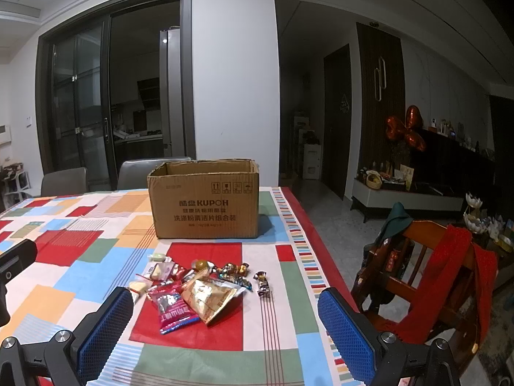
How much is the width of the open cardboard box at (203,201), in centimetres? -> 23.1 centimetres
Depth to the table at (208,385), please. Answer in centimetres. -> 20.8 centimetres
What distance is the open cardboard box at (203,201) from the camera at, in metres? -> 0.465 metres
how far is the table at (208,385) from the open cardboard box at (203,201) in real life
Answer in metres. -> 0.346 metres
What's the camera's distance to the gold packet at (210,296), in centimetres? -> 31.0 centimetres
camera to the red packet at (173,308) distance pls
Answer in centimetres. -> 29.8 centimetres
